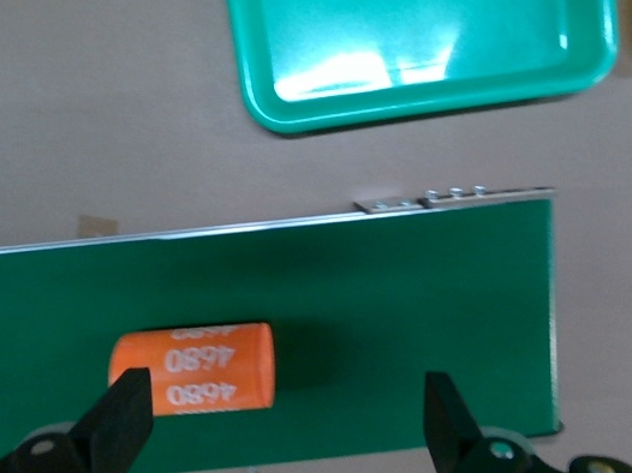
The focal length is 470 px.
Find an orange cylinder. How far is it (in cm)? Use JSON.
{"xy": [194, 367], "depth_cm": 23.9}
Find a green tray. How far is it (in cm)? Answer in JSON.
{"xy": [415, 21], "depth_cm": 32.5}
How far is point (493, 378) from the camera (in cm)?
28.6
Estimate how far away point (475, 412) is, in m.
0.288
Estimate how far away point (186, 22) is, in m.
0.322
